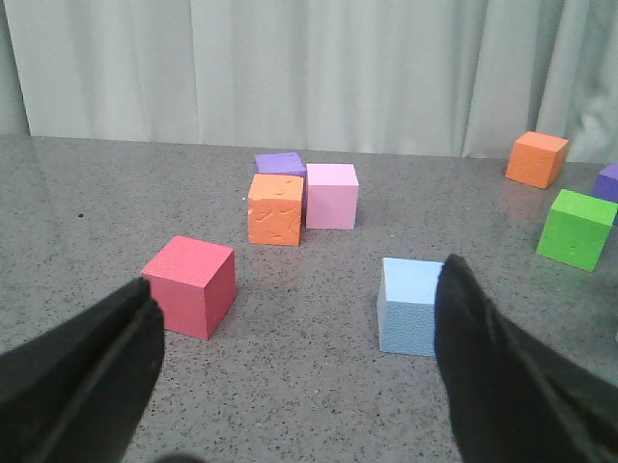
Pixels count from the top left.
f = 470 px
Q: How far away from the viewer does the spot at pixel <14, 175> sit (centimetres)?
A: About 68.6 centimetres
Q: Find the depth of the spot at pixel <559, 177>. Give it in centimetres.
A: About 74.2 centimetres
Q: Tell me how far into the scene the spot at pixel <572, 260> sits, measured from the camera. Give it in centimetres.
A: About 53.5 centimetres
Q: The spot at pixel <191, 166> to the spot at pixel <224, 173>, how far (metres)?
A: About 0.057 metres
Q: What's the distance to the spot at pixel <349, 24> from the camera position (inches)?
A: About 27.8 inches
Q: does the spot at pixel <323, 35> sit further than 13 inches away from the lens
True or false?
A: True
